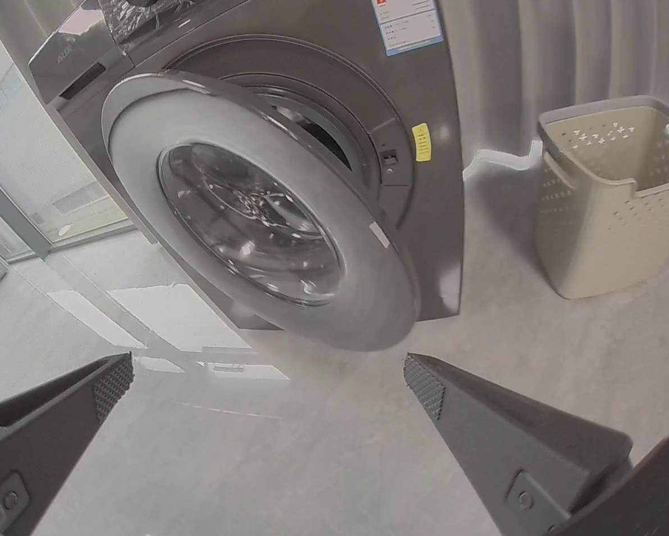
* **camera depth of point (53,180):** 124.2 cm
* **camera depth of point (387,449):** 57.7 cm
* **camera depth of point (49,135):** 98.6 cm
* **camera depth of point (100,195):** 134.1 cm
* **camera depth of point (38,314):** 123.7 cm
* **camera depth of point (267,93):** 31.7 cm
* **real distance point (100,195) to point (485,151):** 198.3 cm
